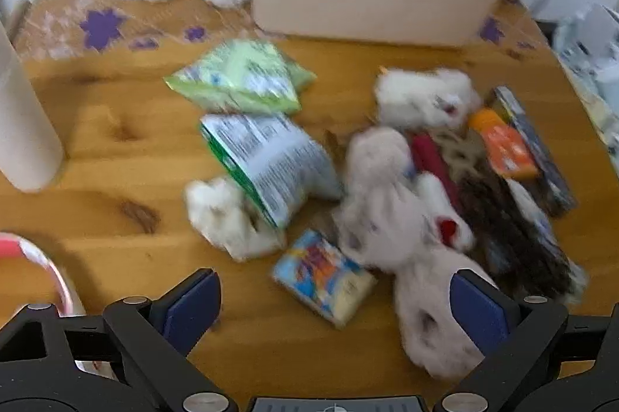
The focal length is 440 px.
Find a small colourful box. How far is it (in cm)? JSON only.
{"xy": [322, 278], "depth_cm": 34.8}
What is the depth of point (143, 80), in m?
0.450
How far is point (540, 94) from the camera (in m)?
0.556
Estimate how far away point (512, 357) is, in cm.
7.3
